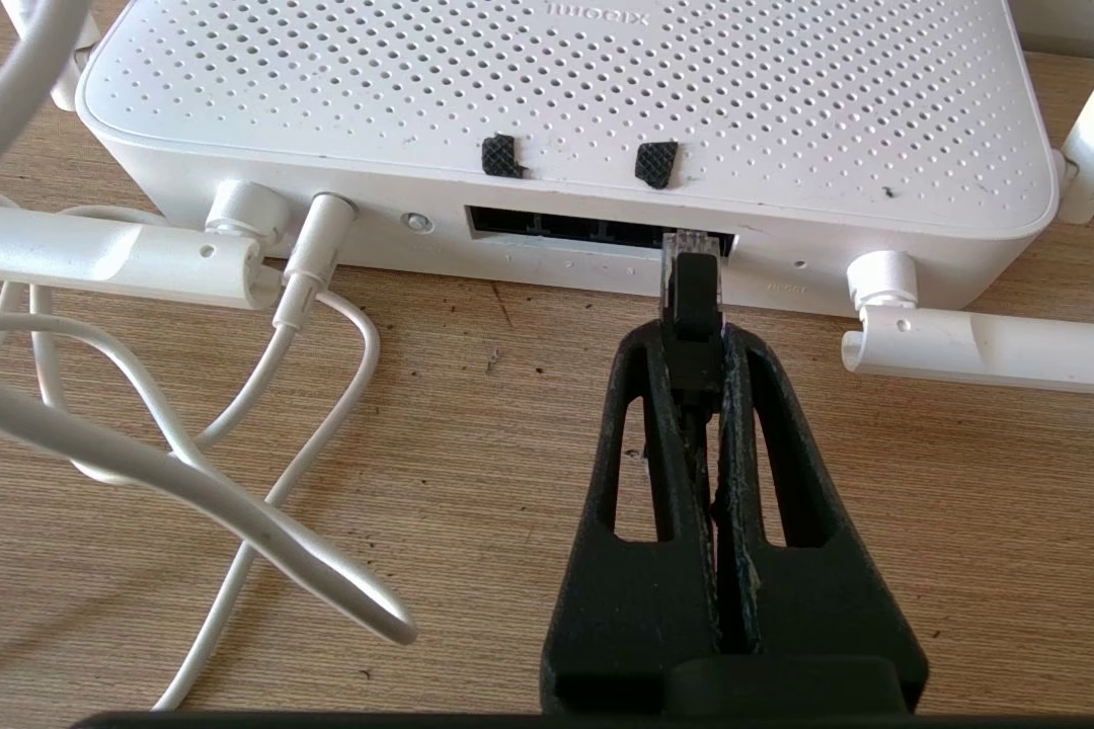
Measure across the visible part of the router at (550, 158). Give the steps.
Real span ≈ 19.6 cm
Opposite edges: (115, 158), (1055, 158)
Apparent span = 1055 − 115 = 940 px
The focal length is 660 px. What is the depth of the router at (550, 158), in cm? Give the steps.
Depth = focal length × real span / apparent span = 660 × 19.6 / 940 = 13.8 cm
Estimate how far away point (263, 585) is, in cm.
12.8
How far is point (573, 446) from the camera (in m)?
0.144
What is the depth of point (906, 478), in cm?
14.7
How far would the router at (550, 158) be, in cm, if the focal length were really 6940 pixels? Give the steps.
Depth = focal length × real span / apparent span = 6940 × 19.6 / 940 = 144.7 cm
